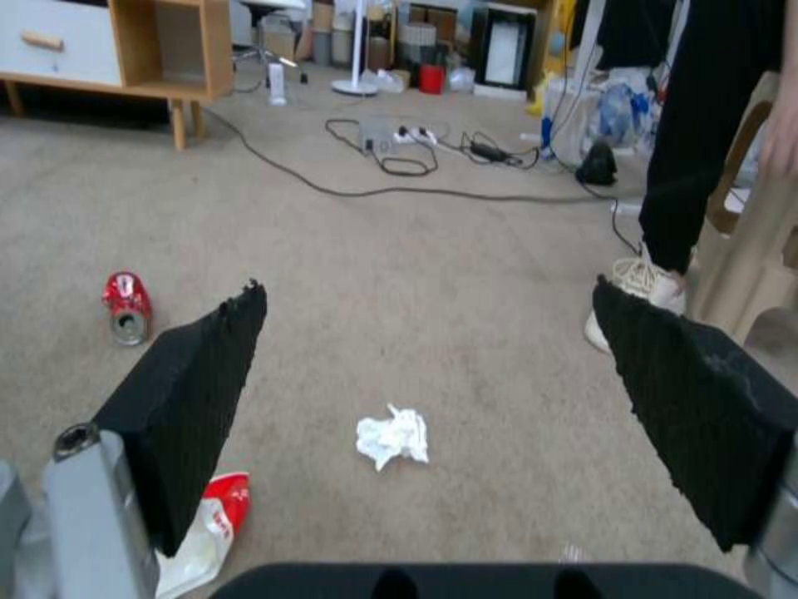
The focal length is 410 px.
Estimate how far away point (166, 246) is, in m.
0.972
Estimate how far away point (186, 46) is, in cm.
161.4
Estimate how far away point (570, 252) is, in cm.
121.7
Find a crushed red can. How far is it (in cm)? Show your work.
Pixel: (126, 306)
Edge pixels: (116, 272), (140, 343)
Apparent size = sqrt((140 - 116)^2 + (343 - 272)^2) = 75 px
Physical size ≈ 13.5 cm
Distance = focal length * physical size / apparent size = 410 * 13.5 / 75 = 73.8 cm
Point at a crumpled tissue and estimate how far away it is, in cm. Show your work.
Pixel: (393, 434)
Edge pixels: (356, 443), (427, 430)
Apparent size = sqrt((427 - 356)^2 + (443 - 430)^2) = 72 px
Physical size ≈ 10.8 cm
Distance = focal length * physical size / apparent size = 410 * 10.8 / 72 = 61.5 cm
